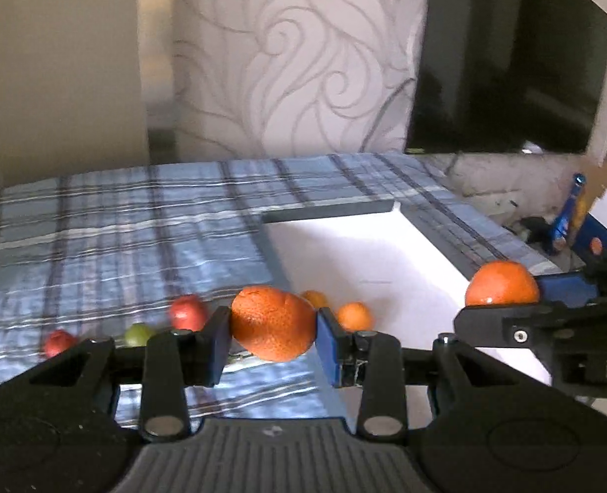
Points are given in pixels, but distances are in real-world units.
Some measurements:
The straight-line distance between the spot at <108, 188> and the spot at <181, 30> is 29.8 centimeters.
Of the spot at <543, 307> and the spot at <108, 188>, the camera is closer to the spot at <543, 307>.
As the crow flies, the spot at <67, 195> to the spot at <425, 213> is 48.7 centimeters.
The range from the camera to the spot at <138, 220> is 41.8 centimeters.
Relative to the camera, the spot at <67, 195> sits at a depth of 41.3 centimeters.
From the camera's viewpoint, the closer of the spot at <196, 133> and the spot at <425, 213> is the spot at <425, 213>.
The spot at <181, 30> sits 51.5 centimeters from the camera.
